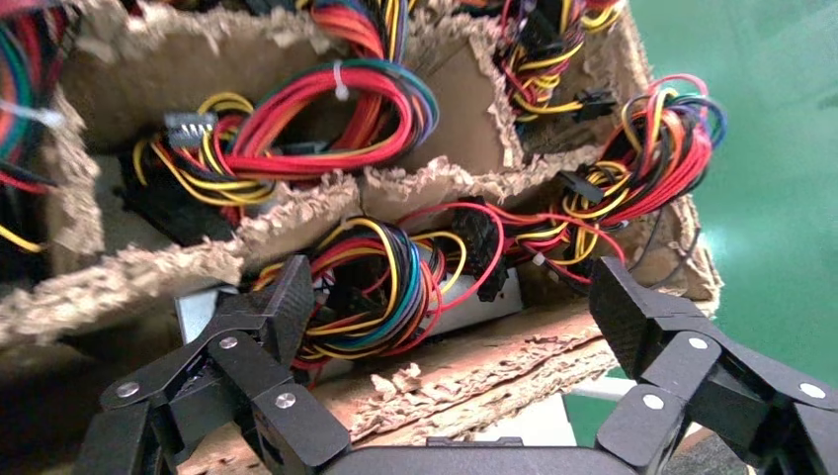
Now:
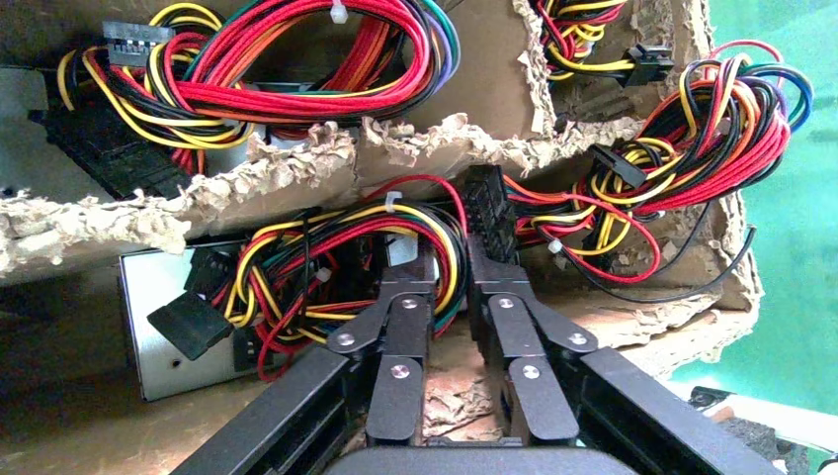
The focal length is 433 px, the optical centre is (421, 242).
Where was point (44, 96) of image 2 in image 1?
[121, 176]
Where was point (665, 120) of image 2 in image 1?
[619, 144]
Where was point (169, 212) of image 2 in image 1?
[227, 251]
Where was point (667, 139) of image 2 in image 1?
[622, 160]
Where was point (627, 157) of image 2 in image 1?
[589, 179]
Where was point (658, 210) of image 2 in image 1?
[621, 220]
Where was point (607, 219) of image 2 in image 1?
[579, 232]
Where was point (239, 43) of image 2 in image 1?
[267, 121]
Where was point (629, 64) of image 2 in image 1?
[579, 105]
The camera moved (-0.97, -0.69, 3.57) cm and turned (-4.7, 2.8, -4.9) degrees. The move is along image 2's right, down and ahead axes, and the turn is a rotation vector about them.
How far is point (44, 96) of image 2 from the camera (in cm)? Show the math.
Same point in image 1: (121, 176)
Lens distortion: small
Corrected for the turn = (121, 176) rotated by (4.7, -2.8, 4.9) degrees = (91, 108)
Parallax in x = 91 - 44 = 47 px
Pixels from centre = 91 - 421 = -330 px
Depth = (focal length × move right - pixels from centre × move ahead) / parallax = (433 × (-0.97) - (-330) × 3.57) / 47 = (-420.01 - (-1178.1)) / 47 = 758.09 / 47 = 16.1 cm
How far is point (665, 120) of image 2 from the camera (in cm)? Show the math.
Same point in image 1: (619, 144)
Lens distortion: small
Corrected for the turn = (619, 144) rotated by (4.7, -2.8, 4.9) degrees = (607, 125)
Parallax in x = 607 - 665 = -58 px
Pixels from centre = 607 - 421 = 186 px
Depth = (focal length × move right - pixels from centre × move ahead) / parallax = (433 × (-0.97) - 186 × 3.57) / (-58) = (-420.01 - 664.02) / (-58) = -1084.03 / (-58) = 18.7 cm
